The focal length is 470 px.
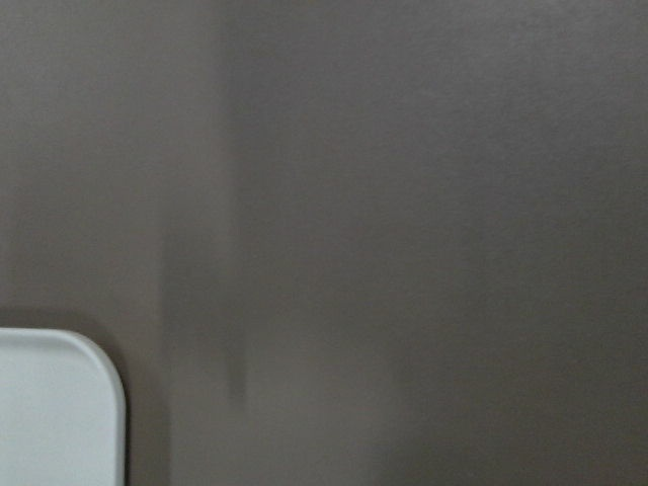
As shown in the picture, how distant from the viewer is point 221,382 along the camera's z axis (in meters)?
0.196

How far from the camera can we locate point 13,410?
21.5 cm

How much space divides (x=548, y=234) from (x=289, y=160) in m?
0.103

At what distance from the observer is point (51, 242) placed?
220 mm

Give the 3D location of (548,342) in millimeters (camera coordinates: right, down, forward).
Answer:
(79, 36, 166)

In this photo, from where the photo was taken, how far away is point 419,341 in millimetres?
177

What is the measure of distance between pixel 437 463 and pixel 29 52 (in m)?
0.261

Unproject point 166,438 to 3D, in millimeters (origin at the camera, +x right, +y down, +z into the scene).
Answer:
(-68, 85, 201)

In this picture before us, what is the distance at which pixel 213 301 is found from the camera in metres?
0.198

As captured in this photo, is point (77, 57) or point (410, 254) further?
point (77, 57)

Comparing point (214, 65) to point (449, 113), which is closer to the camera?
point (449, 113)

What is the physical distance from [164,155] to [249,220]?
5.0 cm

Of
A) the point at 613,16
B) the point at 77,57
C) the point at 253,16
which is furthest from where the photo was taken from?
the point at 77,57

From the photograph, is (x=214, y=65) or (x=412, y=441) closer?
(x=412, y=441)

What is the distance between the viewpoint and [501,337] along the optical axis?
0.170m

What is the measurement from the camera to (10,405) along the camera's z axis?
0.708 feet

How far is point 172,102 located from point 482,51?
13.0 centimetres

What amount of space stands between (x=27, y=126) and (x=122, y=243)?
7.9cm

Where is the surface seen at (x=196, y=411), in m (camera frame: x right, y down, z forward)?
(-0.054, 0.072, 0.198)

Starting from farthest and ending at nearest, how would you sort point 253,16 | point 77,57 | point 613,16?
point 77,57 > point 253,16 > point 613,16

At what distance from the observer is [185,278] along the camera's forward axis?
0.202 meters

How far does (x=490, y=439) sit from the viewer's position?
170 mm

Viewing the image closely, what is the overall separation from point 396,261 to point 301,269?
3.8 centimetres
